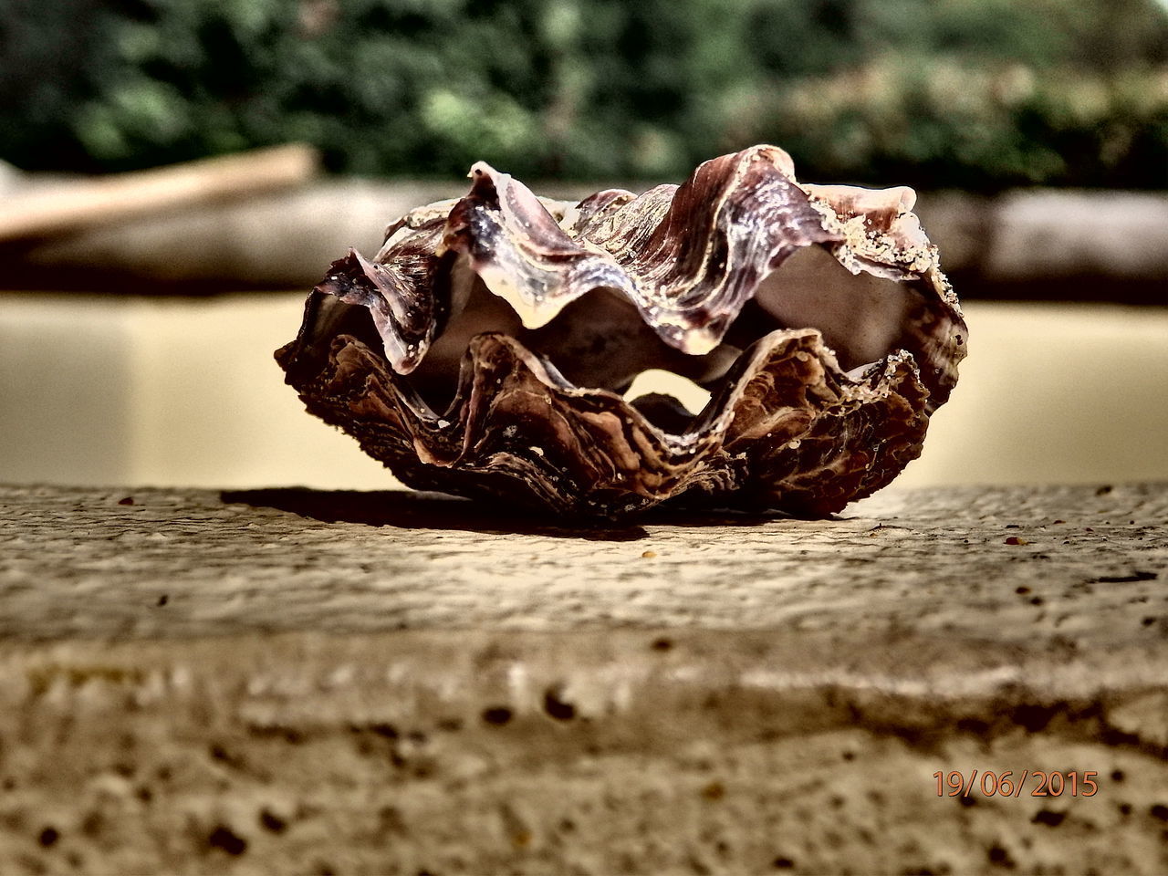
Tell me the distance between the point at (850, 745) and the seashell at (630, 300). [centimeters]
Approximately 6.5 cm.
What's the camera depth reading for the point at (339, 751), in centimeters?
Close to 16.5 cm.
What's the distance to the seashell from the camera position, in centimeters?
Roughly 20.2 cm from the viewpoint.
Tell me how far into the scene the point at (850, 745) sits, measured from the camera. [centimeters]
16.9 cm or so.
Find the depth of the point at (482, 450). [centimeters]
It's roughly 21.1 cm from the lens.
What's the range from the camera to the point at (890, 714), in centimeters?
Roughly 16.8 cm from the viewpoint.
